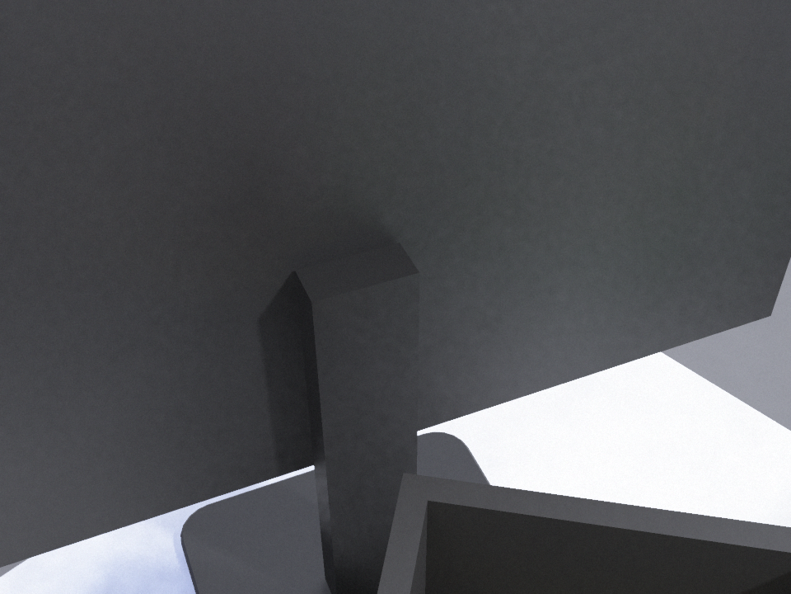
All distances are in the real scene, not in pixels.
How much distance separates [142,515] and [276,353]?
0.418 feet

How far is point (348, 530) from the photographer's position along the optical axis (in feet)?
1.930

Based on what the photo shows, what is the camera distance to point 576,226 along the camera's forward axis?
53.8cm

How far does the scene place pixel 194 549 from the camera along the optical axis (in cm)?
67.4

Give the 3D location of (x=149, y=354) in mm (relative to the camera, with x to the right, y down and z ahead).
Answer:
(-119, 28, 476)

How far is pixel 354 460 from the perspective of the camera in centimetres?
54.8

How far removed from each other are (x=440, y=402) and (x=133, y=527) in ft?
0.857

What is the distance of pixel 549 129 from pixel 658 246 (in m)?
0.131

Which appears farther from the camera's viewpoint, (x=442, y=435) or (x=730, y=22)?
(x=442, y=435)

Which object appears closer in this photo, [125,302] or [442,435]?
[125,302]

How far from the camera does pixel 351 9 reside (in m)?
0.402

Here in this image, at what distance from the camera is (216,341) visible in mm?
488

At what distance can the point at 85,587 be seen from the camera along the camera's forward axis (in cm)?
66.4

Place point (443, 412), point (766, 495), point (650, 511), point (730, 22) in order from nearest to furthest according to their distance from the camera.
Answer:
1. point (650, 511)
2. point (730, 22)
3. point (443, 412)
4. point (766, 495)

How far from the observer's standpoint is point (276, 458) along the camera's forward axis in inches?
22.13

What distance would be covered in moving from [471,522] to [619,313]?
0.669ft

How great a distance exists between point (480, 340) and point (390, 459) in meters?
0.085

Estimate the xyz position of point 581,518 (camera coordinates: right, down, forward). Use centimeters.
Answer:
(8.3, 9.9, 44.1)

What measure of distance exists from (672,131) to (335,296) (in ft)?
0.670

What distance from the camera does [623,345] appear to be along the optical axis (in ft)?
2.053

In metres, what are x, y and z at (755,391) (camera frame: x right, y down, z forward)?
(0.646, 0.169, 1.761)

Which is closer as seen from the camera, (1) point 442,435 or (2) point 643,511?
(2) point 643,511

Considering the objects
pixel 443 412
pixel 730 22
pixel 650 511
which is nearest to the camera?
pixel 650 511
